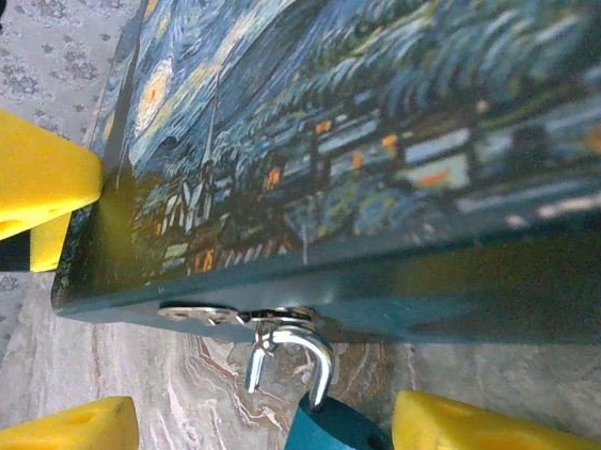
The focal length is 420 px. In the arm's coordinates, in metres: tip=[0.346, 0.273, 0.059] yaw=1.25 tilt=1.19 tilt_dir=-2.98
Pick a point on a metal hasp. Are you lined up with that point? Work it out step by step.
Metal hasp: at (238, 315)
Going straight down, the gripper lands at: (326, 422)
Error right in the image ≈ 0.009 m, ignoring height (the point only appears left of the landing spot because of the viewpoint)
Error up in the image ≈ 0.017 m
Image right, in the arm's axes = (cos(yaw), sin(yaw)) = (cos(1.25), sin(1.25)) = (0.315, 0.949)
Image up, in the arm's axes = (-sin(yaw), cos(yaw)) = (-0.949, 0.315)
Move = error right * image right + error up * image up = 0.009 * (0.315, 0.949) + 0.017 * (-0.949, 0.315) = (-0.013, 0.014) m
Target = tip + move = (0.346, 0.273) + (-0.013, 0.014) = (0.333, 0.287) m
Length of the move = sqrt((-0.013)^2 + 0.014^2) = 0.019 m
Lined up (within 0.02 m)? 0.019 < 0.02, so yes
